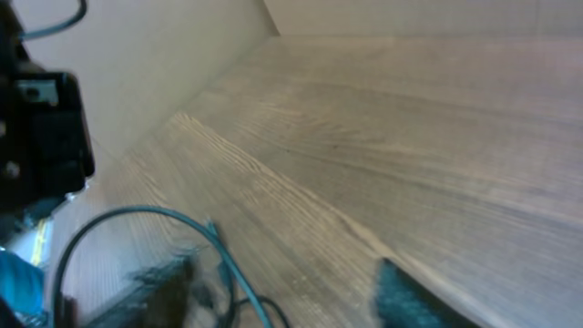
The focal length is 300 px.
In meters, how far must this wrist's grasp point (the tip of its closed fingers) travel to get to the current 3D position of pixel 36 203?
0.145

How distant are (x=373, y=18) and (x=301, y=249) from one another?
50.6cm

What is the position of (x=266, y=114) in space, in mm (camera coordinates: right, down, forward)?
(-46, -99, 609)

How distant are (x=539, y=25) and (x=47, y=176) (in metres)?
0.570

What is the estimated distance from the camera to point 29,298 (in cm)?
104.4

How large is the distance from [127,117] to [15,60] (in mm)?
726

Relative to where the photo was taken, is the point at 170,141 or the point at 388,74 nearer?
the point at 388,74

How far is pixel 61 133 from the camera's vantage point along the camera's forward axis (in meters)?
0.164

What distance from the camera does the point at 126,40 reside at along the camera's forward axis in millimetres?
758

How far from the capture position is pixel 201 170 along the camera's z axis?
1.867 ft

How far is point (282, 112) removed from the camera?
1.902ft

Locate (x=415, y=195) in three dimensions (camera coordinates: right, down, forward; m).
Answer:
(0.139, 0.036, 0.322)

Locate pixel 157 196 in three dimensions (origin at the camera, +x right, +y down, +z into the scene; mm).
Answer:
(-260, 67, 582)

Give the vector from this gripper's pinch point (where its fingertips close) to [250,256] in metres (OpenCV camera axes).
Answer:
(-0.048, 0.083, 0.274)

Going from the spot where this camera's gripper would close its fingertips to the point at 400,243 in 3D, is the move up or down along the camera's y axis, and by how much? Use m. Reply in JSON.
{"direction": "down", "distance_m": 0.046}

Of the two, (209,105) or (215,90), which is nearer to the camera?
(209,105)

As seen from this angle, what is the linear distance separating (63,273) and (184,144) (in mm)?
338

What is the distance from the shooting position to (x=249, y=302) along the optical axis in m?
0.325

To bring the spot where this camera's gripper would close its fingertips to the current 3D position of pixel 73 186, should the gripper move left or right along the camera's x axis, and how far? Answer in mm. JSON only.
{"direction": "left", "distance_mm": 124}

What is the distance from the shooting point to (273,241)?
0.368 m

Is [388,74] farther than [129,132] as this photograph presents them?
No

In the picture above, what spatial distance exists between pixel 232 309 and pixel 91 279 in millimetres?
316

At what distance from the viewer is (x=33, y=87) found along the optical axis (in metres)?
0.155

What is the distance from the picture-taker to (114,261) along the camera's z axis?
1.629 feet

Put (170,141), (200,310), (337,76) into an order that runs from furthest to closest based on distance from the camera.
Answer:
(170,141) → (337,76) → (200,310)

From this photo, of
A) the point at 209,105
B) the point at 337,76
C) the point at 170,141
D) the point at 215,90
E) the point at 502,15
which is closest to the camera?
the point at 502,15

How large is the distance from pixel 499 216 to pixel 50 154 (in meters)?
0.346
